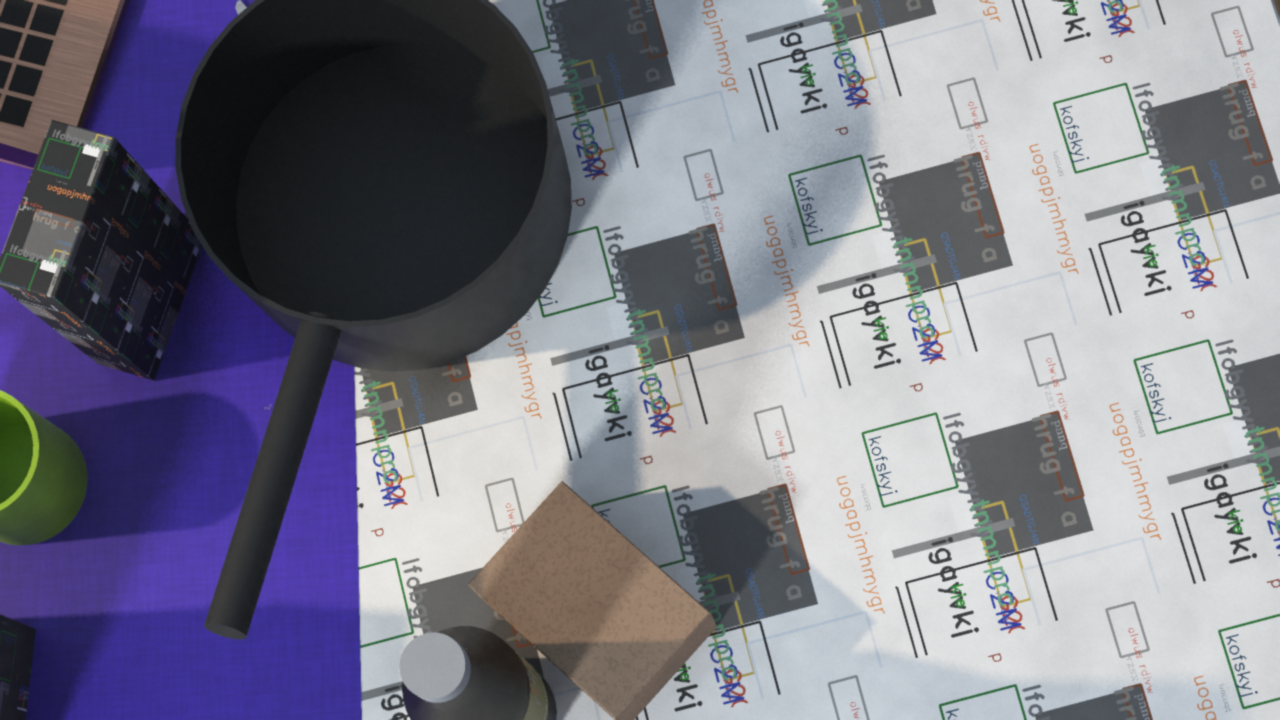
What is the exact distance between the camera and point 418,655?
46.06 inches

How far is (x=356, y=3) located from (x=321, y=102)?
8.0cm

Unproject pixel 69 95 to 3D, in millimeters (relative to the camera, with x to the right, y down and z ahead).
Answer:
(-326, -151, 1482)

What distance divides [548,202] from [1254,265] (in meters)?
0.389

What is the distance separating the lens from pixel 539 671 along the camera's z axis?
54.96 inches

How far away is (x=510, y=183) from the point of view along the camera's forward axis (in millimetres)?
1456

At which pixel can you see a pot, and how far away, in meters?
[366,205], 1.460 meters

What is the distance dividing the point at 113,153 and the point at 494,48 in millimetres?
239

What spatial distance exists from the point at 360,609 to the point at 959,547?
0.327 meters

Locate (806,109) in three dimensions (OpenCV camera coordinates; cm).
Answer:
(9.4, -14.1, 145.6)

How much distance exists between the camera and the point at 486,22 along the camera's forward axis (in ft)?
4.570

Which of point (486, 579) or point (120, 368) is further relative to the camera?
point (120, 368)

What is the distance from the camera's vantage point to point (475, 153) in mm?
1462

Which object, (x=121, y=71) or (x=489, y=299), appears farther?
(x=121, y=71)

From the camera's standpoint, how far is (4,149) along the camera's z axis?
1.380 metres

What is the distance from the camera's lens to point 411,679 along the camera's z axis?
116.8cm

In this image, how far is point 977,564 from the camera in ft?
4.559
